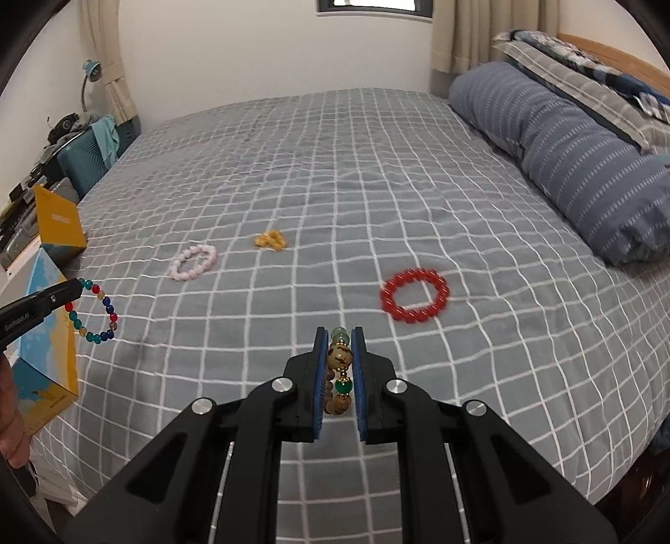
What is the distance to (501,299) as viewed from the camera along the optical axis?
26.8cm

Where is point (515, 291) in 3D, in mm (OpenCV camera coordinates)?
(219, 24, 272)

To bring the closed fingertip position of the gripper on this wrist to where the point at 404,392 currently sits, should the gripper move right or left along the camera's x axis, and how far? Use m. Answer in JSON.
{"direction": "right", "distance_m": 0.018}

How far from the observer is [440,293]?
0.895 ft

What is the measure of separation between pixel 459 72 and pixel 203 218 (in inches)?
41.59

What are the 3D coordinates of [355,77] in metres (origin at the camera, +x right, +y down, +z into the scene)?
(0.058, -0.833, 0.872)

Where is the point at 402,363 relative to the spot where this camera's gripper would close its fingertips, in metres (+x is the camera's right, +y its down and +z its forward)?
(0.056, 0.049, 0.099)

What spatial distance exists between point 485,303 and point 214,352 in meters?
0.306

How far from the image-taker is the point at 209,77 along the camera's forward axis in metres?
0.793

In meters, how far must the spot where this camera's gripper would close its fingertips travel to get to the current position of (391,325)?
0.139

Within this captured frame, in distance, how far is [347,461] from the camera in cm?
16.8

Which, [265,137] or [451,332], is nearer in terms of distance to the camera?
[451,332]

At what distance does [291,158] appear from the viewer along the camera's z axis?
568 millimetres

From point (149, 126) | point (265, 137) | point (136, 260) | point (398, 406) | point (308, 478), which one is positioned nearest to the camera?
point (398, 406)

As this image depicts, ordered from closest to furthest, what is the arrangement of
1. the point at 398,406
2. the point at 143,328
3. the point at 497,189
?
the point at 398,406
the point at 143,328
the point at 497,189

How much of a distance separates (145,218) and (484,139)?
0.987 metres

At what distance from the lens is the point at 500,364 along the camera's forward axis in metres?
0.217

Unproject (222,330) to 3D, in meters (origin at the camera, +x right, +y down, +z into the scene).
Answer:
(-0.128, 0.062, 0.252)

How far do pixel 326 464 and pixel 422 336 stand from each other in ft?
0.499

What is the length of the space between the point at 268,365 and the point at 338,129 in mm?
708

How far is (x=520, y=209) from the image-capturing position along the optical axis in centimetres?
40.0

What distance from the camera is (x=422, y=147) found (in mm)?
605

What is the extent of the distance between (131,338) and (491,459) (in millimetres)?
365

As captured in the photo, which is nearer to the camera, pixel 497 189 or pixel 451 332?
pixel 451 332

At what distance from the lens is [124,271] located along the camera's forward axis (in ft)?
1.043

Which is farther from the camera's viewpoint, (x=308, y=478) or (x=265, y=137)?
(x=265, y=137)

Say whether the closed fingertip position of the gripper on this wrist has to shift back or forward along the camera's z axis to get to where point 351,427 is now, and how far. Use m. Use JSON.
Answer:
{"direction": "forward", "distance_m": 0.060}
